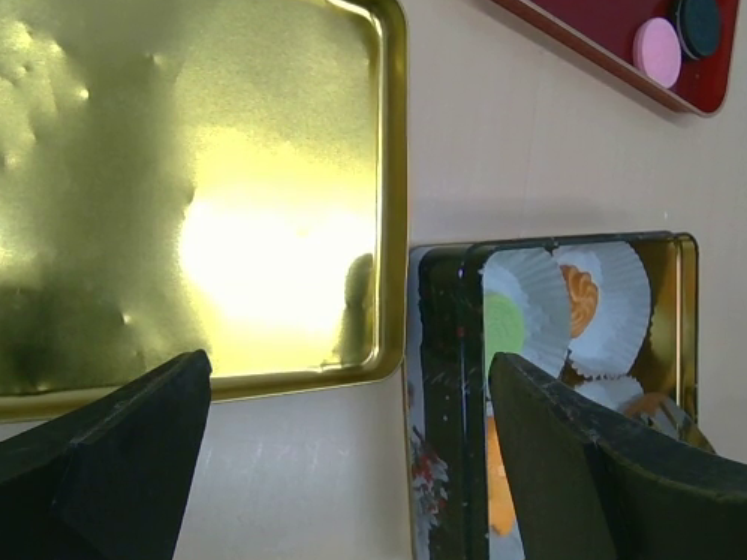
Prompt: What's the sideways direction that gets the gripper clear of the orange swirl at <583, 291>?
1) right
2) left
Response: 2

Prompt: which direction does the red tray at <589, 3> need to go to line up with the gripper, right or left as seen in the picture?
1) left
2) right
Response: 1

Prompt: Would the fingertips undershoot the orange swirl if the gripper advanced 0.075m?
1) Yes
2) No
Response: 1

